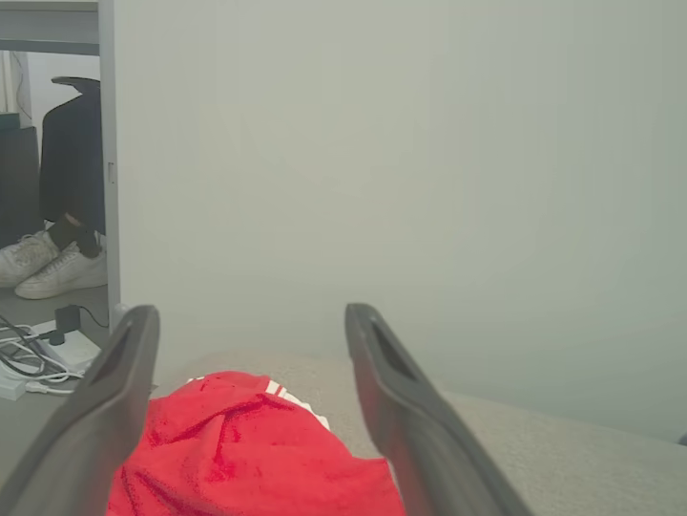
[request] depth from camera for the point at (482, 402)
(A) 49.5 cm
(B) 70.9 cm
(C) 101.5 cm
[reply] (A) 49.5 cm
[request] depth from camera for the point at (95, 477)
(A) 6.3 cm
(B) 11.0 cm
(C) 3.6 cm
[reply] (A) 6.3 cm
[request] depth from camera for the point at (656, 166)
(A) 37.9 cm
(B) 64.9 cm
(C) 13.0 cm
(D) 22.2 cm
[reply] (B) 64.9 cm
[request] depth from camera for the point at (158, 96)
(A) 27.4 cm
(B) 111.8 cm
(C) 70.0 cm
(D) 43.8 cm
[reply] (C) 70.0 cm
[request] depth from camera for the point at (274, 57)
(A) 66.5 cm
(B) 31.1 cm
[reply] (A) 66.5 cm
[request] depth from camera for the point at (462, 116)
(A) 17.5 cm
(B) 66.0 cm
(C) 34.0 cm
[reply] (B) 66.0 cm
